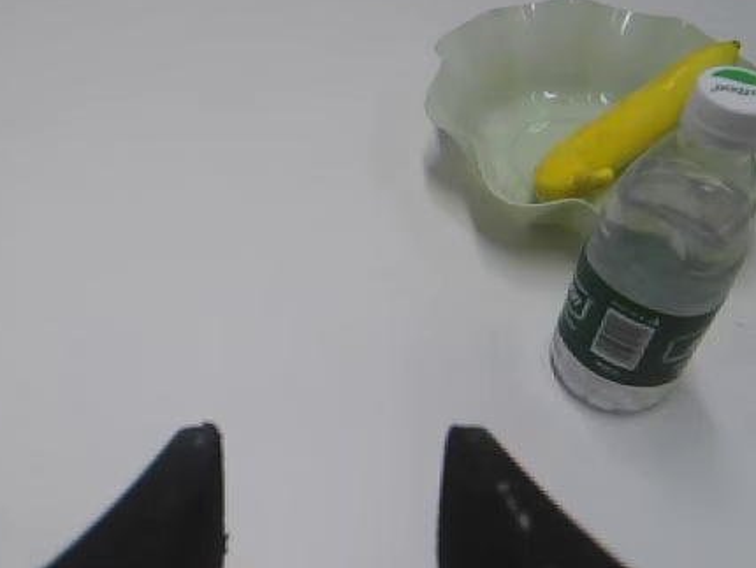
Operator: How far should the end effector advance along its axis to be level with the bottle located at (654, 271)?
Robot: 224 millimetres
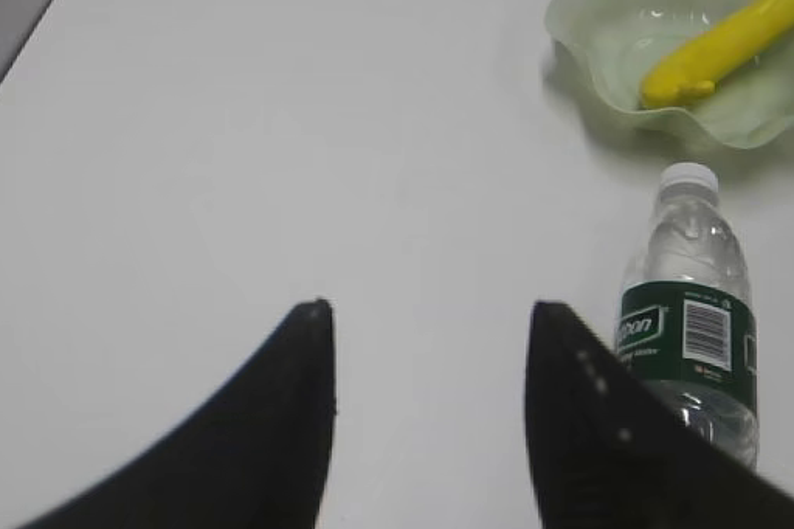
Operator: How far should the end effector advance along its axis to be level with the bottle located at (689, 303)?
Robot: 196 millimetres
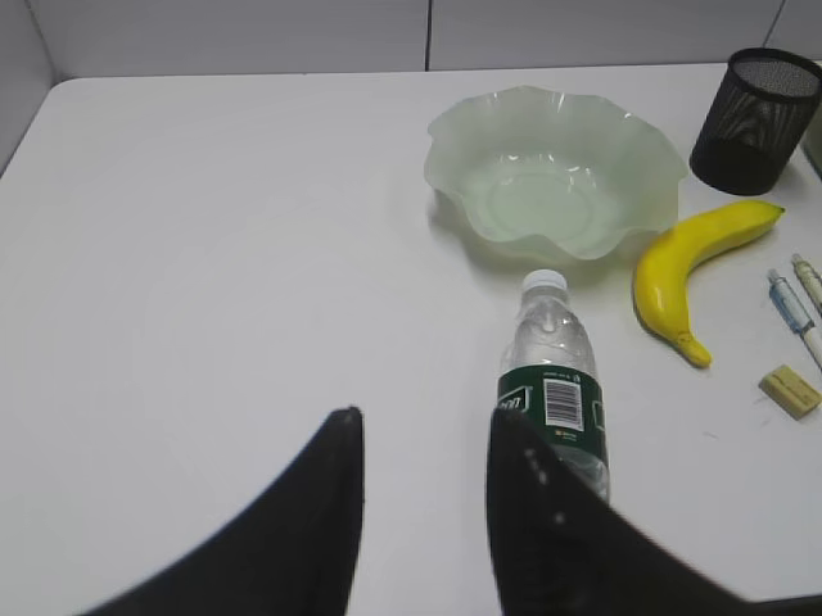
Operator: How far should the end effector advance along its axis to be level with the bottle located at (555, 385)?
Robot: 209 millimetres
